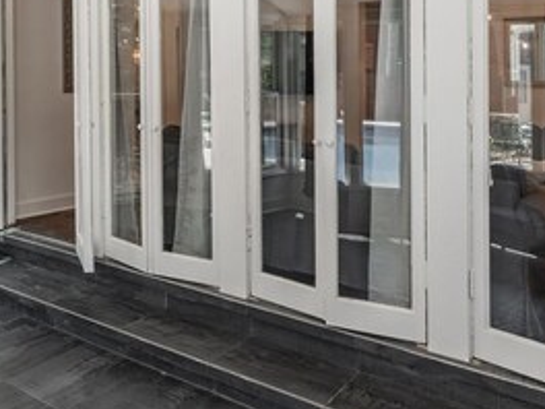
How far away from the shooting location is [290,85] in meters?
3.29

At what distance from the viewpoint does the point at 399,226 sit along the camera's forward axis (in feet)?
10.2

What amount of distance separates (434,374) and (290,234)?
978mm

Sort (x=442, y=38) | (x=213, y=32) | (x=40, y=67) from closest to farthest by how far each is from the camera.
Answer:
(x=442, y=38) → (x=213, y=32) → (x=40, y=67)

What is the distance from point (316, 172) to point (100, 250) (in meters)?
1.68

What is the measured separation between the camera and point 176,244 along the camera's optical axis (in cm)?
374

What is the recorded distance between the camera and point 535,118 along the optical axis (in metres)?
2.80

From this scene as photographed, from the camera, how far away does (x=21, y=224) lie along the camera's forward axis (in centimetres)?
486

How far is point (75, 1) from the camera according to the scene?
3738 mm

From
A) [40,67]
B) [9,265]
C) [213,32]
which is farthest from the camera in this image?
[40,67]

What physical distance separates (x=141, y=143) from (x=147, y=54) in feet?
1.84

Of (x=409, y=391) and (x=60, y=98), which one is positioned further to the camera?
(x=60, y=98)

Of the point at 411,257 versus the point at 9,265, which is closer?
the point at 411,257

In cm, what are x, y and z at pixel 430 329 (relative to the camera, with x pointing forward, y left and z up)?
(297, -68, -55)

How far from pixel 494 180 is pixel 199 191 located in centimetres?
162

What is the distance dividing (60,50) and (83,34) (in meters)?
2.18

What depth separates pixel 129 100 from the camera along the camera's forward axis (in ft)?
12.6

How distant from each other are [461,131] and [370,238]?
692mm

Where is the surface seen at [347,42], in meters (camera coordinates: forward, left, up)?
(3.06, -0.35, 0.81)

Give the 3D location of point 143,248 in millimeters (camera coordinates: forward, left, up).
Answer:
(3789, 832, -275)

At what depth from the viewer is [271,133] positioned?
3.37 metres

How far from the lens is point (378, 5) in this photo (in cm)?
299

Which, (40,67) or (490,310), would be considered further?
(40,67)
